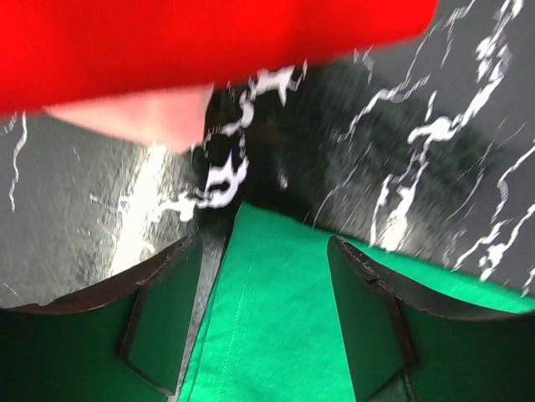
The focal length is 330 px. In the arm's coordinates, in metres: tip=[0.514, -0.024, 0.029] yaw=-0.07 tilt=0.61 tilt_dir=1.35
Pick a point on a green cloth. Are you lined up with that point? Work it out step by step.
Green cloth: pixel (270, 347)
Where the gripper would land if lowered straight down: (261, 235)
Gap right in the image: about 0.006 m
Gap up in the image: about -0.067 m
Image right, in the arm's axes = (cos(yaw), sin(yaw)) = (cos(-0.07), sin(-0.07)) = (0.998, -0.070)
Image up, in the arm's axes = (-sin(yaw), cos(yaw)) = (0.070, 0.998)
Move = gap right * image right + gap up * image up = 0.006 * (0.998, -0.070) + (-0.067) * (0.070, 0.998) = (0.001, -0.067) m
New position = tip + move = (0.514, -0.024) + (0.001, -0.067) = (0.515, -0.091) m
Distance to move = sqrt(0.001^2 + (-0.067)^2) = 0.067 m
Lined up (within 0.02 m)? 0.067 >= 0.02, so no
